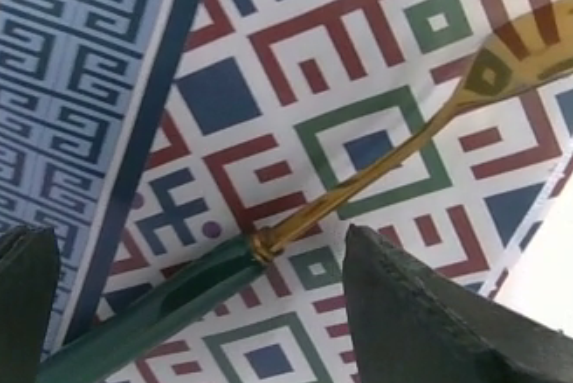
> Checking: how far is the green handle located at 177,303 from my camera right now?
16.3 cm.
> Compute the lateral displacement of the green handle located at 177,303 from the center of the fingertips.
0.4 cm left.
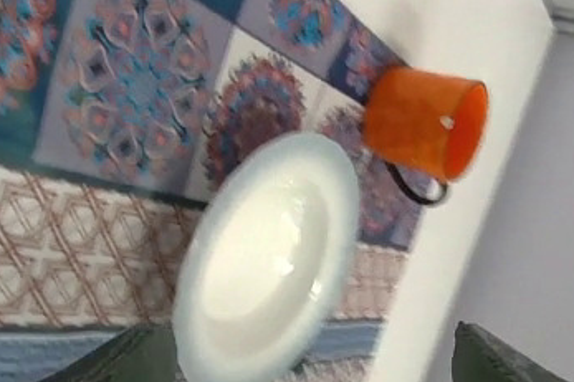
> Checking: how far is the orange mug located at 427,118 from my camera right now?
54.2 cm.
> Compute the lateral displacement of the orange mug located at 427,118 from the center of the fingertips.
9.5 cm right.
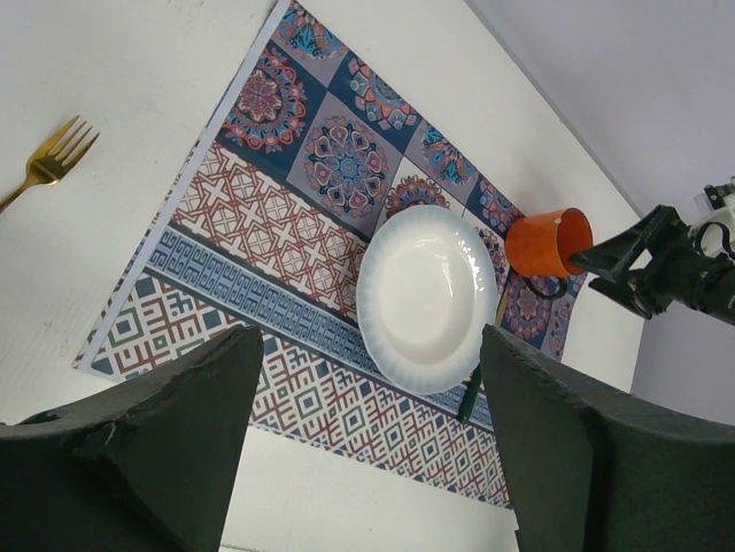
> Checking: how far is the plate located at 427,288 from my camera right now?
53.4 cm.
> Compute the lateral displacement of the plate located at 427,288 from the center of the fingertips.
6.7 cm right.
